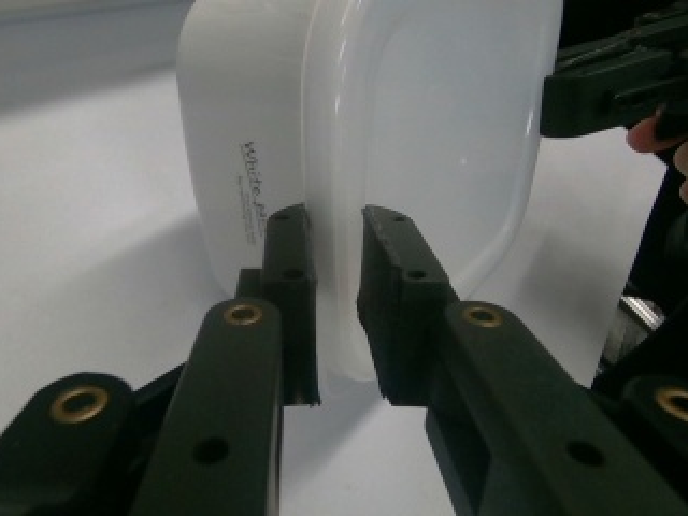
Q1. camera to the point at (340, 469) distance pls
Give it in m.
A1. approx. 0.166 meters

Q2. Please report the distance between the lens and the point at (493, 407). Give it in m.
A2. approx. 0.060 meters

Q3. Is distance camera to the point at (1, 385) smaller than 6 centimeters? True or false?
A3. false

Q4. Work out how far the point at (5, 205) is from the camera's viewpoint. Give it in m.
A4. approx. 0.152 meters

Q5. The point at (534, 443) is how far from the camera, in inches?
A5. approx. 2.1 inches

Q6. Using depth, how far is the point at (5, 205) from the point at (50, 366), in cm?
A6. approx. 6.1 centimeters

